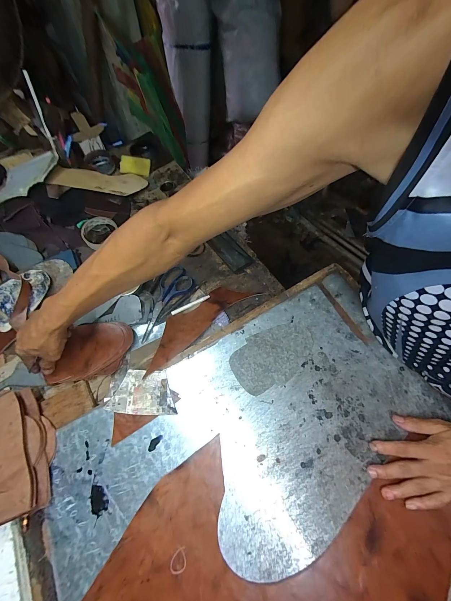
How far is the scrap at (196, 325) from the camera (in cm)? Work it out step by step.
Edge pixels: (144, 378), (261, 293)
Real size ≈ 29.4 cm
Apparent size = √((261 − 144)² + (378 − 293)²) = 145 px
Focal length ≈ 250 px
Depth = focal length × real size ÷ apparent size = 250 × 29.4 ÷ 145 = 50.7 cm
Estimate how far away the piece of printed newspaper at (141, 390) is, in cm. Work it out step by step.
Edge pixels: (106, 397), (176, 400)
Real size ≈ 12.3 cm
Apparent size = √((176 − 106)² + (400 − 397)²) = 70 px
Depth = focal length × real size ÷ apparent size = 250 × 12.3 ÷ 70 = 43.9 cm
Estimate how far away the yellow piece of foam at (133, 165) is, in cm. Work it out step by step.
Edge pixels: (119, 163), (150, 168)
Real size ≈ 9.4 cm
Apparent size = √((150 − 119)² + (168 − 163)²) = 31 px
Depth = focal length × real size ÷ apparent size = 250 × 9.4 ÷ 31 = 75.8 cm
